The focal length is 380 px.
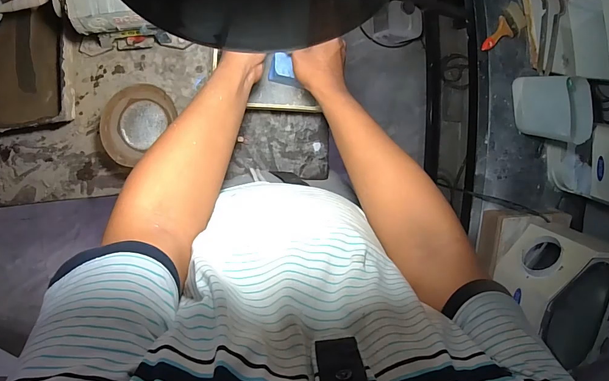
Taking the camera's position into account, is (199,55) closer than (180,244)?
No

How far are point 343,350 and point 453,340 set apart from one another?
8.8 centimetres

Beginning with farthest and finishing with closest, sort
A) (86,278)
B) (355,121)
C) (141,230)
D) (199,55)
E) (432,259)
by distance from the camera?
(199,55)
(355,121)
(432,259)
(141,230)
(86,278)

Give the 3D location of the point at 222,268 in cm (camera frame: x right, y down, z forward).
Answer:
(-7.1, 6.8, 31.7)

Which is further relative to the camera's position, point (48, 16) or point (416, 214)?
point (48, 16)

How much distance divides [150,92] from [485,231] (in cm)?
76.3

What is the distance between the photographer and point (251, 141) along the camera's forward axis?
25.53 inches

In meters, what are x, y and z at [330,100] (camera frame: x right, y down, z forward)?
(0.036, -0.117, 0.483)

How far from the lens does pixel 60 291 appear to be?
24.2 cm

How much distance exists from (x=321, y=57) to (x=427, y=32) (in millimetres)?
1057

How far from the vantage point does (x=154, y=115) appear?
565 mm

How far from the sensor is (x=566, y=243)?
66.6cm

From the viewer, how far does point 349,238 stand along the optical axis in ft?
1.177

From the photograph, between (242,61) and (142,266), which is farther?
(242,61)

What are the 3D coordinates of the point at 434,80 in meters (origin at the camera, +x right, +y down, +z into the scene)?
(0.517, -0.435, 1.376)

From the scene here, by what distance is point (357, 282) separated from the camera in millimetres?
317

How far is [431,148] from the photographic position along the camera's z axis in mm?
1413

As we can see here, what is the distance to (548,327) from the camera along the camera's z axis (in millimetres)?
615

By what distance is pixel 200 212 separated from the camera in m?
0.388

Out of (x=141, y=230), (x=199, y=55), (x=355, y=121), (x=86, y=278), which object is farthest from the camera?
(x=199, y=55)

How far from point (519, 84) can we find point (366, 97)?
74.1 centimetres

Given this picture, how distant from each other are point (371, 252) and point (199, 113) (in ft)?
0.786

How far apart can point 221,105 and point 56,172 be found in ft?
1.156
